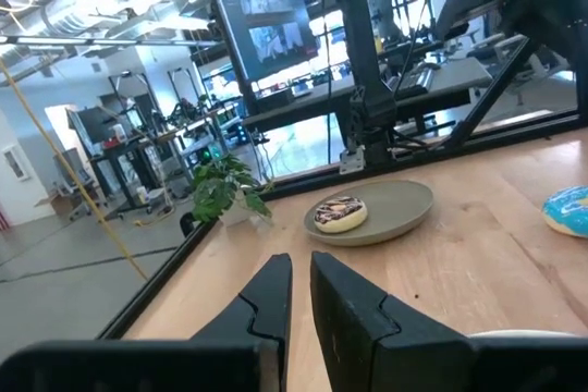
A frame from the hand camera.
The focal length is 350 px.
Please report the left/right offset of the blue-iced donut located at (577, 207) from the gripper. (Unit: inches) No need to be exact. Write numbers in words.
right: twelve inches
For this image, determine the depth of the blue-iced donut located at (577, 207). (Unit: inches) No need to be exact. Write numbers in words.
fourteen inches
